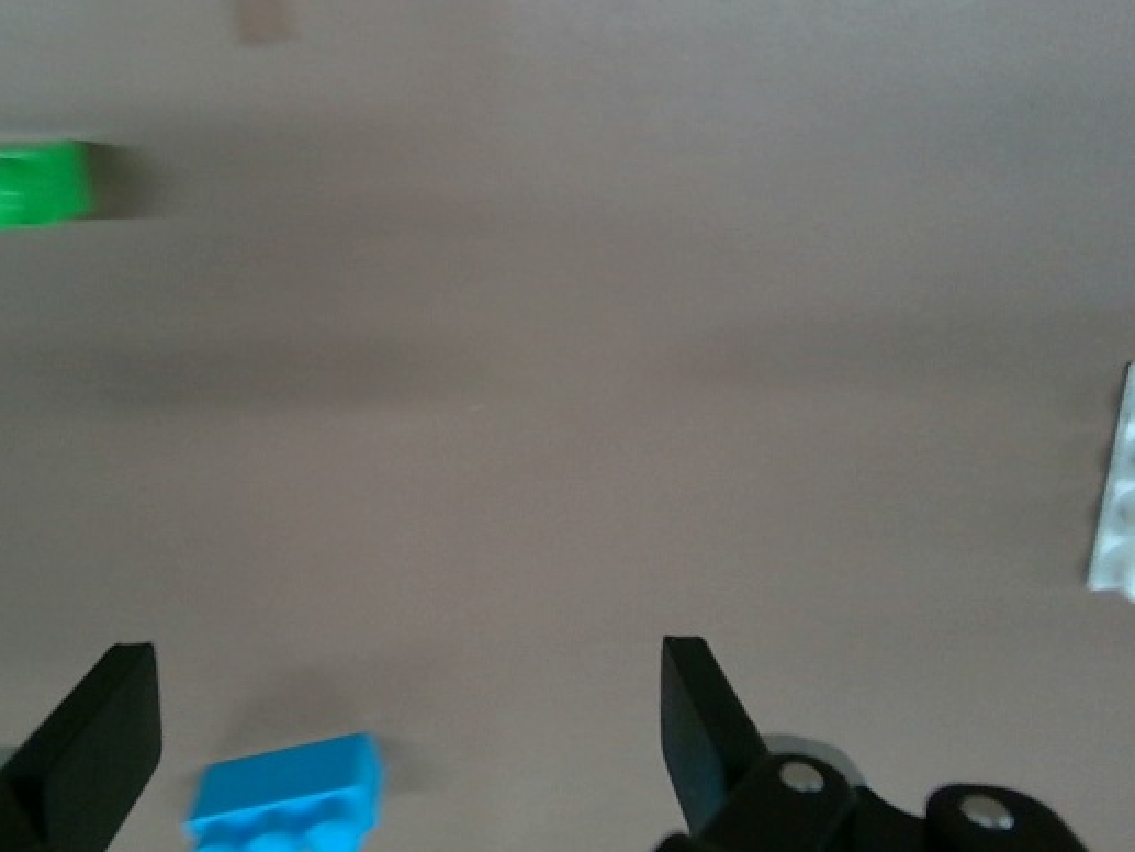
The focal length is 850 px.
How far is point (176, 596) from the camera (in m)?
0.447
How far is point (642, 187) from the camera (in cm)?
37.7
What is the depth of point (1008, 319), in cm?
40.1
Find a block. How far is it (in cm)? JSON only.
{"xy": [301, 798], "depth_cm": 44.8}
